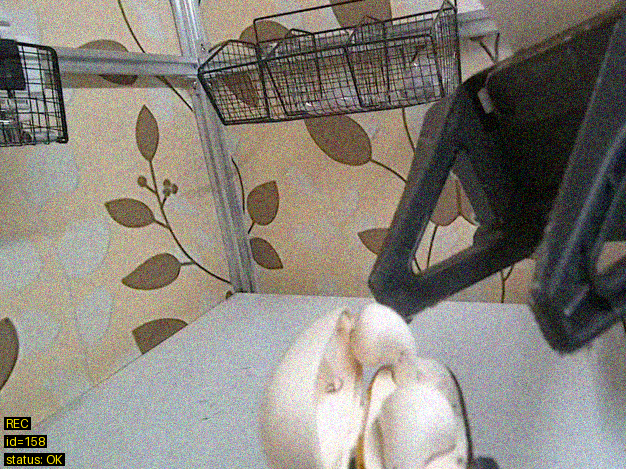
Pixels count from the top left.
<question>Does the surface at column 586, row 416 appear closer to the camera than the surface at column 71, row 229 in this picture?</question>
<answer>Yes.</answer>
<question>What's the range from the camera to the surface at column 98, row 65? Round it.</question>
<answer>Approx. 72 centimetres.</answer>
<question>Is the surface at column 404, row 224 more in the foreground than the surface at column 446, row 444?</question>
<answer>No.</answer>
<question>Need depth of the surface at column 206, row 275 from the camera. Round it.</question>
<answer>Approx. 91 centimetres.</answer>
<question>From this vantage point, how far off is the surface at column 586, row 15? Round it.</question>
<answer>Approx. 12 centimetres.</answer>
